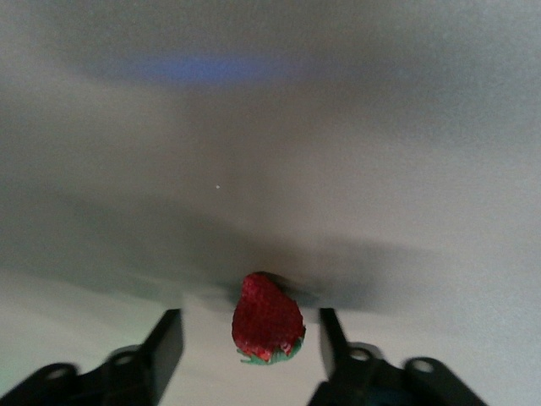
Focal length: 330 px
End effector frame, image vertical: up or down toward the strawberry at (267,319)? Up
How far left/right must the TCP travel to sit in line with the strawberry at (267,319)? Right: 8 millimetres
